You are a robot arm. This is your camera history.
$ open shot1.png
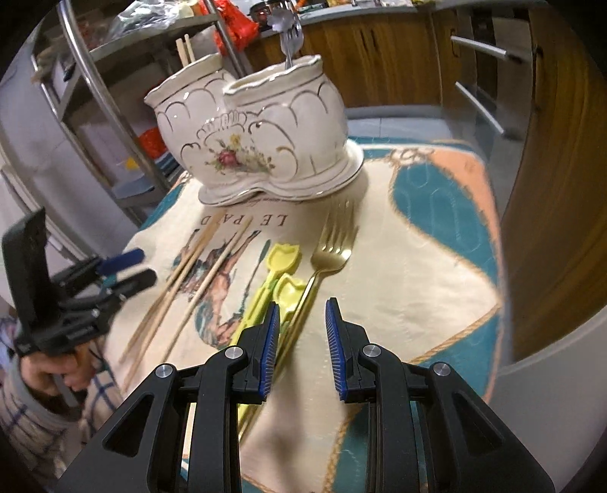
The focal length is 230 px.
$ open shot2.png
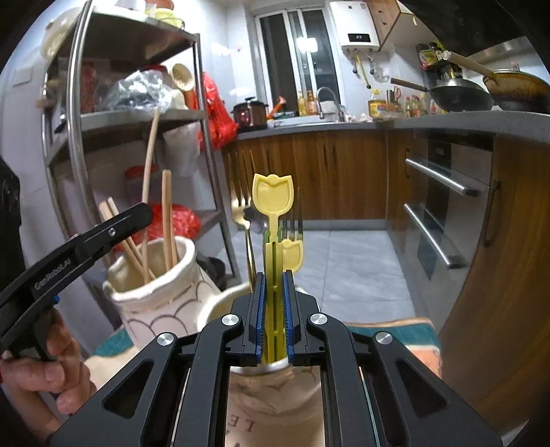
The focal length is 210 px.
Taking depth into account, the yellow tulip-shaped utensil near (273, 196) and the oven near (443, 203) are 67.5 cm apart.
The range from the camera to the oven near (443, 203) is 52.2 cm.
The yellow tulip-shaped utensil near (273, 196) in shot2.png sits 12.8 cm from the camera.
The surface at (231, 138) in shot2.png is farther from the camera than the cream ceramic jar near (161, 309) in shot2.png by 122.6 cm.
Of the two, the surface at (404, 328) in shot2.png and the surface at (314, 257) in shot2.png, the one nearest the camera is the surface at (404, 328) in shot2.png.
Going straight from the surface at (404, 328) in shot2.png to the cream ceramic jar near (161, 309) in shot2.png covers 27.1 cm.
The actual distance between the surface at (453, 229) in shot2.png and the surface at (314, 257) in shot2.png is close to 91.0 cm.
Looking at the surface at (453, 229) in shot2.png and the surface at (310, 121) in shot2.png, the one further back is the surface at (310, 121) in shot2.png.
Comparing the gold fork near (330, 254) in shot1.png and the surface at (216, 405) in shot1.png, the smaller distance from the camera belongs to the surface at (216, 405) in shot1.png.
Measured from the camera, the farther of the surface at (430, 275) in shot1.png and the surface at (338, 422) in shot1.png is the surface at (430, 275) in shot1.png.
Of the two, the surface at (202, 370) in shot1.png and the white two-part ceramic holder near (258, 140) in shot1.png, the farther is the white two-part ceramic holder near (258, 140) in shot1.png.
